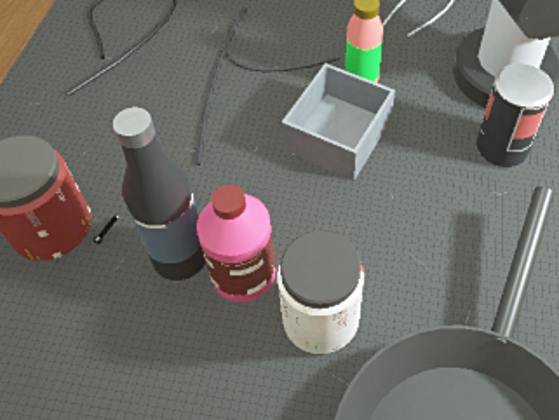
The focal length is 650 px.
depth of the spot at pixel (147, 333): 70.0 cm
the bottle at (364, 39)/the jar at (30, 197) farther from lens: the bottle
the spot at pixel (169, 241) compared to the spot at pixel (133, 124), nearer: the spot at pixel (133, 124)
